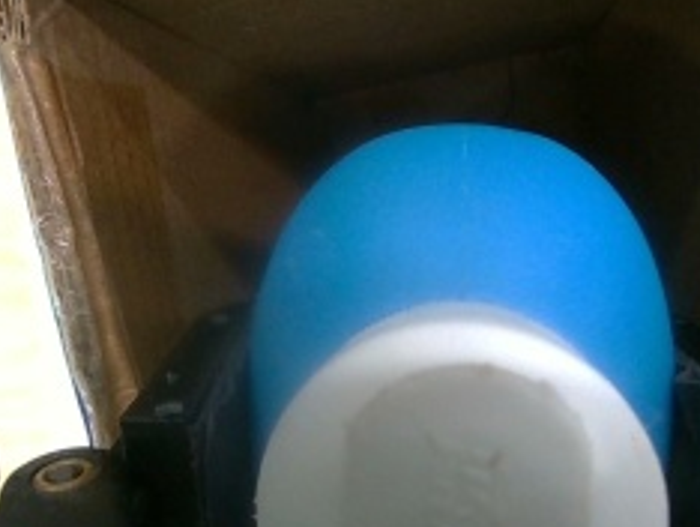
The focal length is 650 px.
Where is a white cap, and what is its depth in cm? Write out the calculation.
Position in the image: (462, 492)
Edges: (258, 485), (662, 485)
Size in the image = 662 - 258 = 404 px
True size ≈ 3.7 cm
Depth = focal length · true size / size in the image = 650 · 3.7 / 404 = 6.0 cm
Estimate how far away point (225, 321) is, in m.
0.091
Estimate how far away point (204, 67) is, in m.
0.129
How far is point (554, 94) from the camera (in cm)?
22.0
